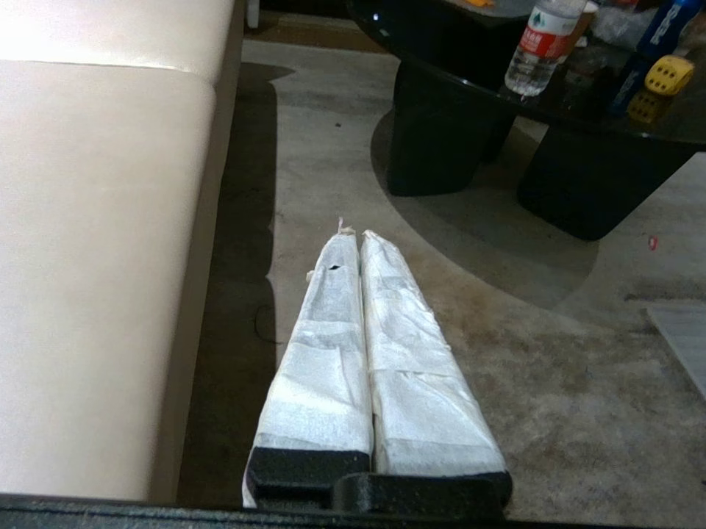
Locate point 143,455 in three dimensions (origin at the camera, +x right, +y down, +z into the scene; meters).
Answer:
(-0.133, 0.122, 0.287)

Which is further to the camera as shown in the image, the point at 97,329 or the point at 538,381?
the point at 538,381

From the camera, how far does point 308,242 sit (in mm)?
1074

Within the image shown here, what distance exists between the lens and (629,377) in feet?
3.192

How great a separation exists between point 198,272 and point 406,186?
2.594 feet

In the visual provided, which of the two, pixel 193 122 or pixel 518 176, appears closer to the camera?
pixel 193 122

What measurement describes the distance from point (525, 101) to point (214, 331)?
2.135 feet

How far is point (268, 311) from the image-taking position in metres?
0.921

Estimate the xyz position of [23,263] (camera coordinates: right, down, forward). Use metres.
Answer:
(-0.263, -0.001, 0.356)

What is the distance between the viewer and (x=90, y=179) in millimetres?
444

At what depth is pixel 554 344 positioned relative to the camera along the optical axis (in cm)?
99.5

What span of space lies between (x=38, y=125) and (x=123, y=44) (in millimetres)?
266

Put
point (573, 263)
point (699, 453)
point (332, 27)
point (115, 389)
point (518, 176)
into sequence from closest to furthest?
1. point (115, 389)
2. point (699, 453)
3. point (573, 263)
4. point (518, 176)
5. point (332, 27)

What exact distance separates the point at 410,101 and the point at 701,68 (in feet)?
1.808

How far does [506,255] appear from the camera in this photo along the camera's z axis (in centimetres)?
116.8

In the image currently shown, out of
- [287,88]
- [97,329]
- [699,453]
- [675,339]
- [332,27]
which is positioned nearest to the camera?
[97,329]

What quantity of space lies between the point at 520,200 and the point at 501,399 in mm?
633

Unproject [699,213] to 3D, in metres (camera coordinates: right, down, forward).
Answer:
(1.000, -0.147, 1.464)

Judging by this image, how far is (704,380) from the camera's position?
1.001 m

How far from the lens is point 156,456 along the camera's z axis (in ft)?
0.980

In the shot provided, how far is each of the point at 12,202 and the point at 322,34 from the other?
1792 millimetres

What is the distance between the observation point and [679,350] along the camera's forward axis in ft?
3.436

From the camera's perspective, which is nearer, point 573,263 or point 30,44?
point 30,44
